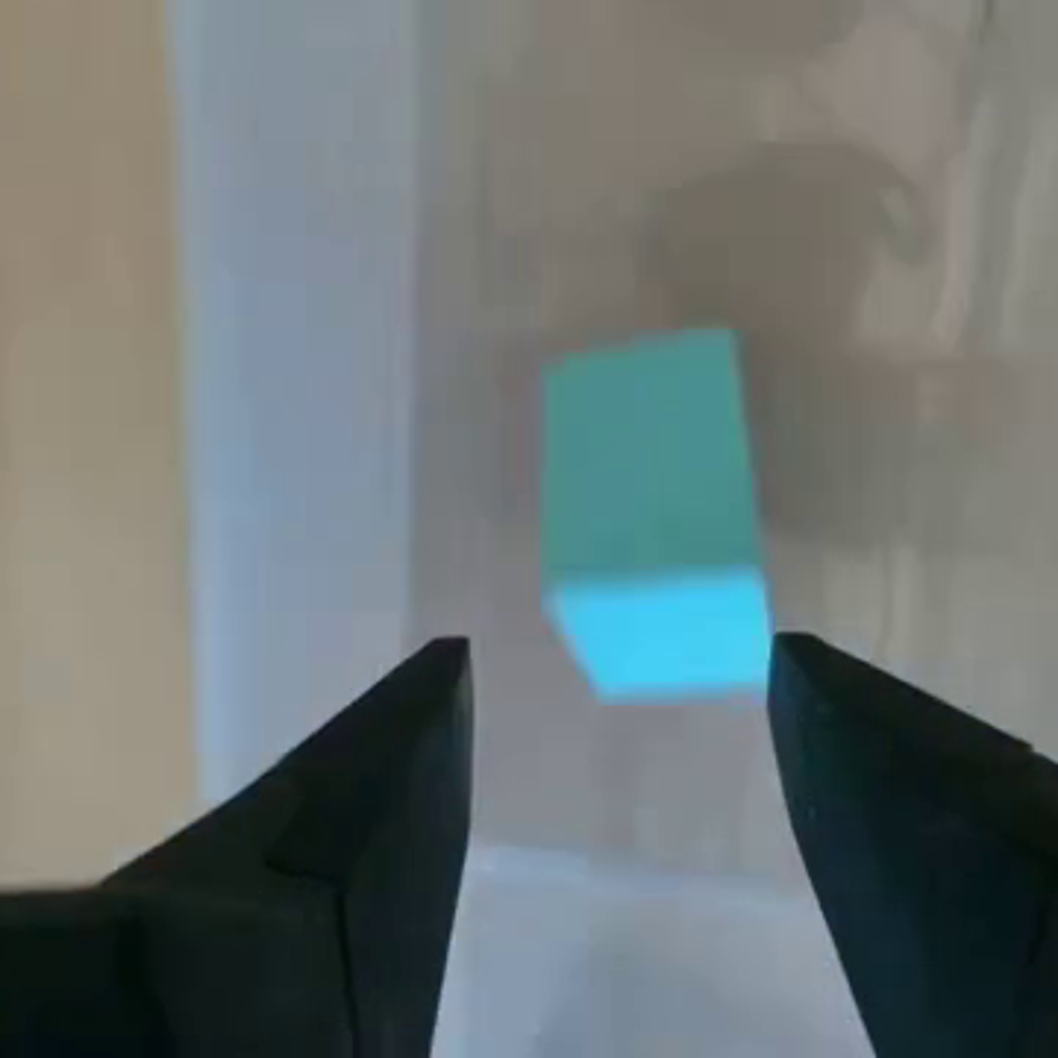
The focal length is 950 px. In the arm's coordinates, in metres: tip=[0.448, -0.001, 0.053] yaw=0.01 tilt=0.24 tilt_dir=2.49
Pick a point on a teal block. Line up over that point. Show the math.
Teal block: at (650, 506)
Going straight down, the gripper lands at: (646, 630)
Gap right in the picture ≈ 0.000 m
Gap up in the picture ≈ 0.017 m
Picture right, in the arm's axes = (cos(yaw), sin(yaw)) = (cos(0.01), sin(0.01)) = (1.000, 0.010)
Picture up, in the arm's axes = (-sin(yaw), cos(yaw)) = (-0.010, 1.000)
Move = gap right × picture right + gap up × picture up = 0.000 × (1.000, 0.010) + 0.017 × (-0.010, 1.000) = (0.000, 0.017) m
Target = tip + move = (0.448, -0.001) + (0.000, 0.017) = (0.448, 0.016) m
Distance to move = √(0.000² + 0.017²) = 0.017 m
Lined up before moving (within 0.02 m)? 0.017 < 0.02, so yes
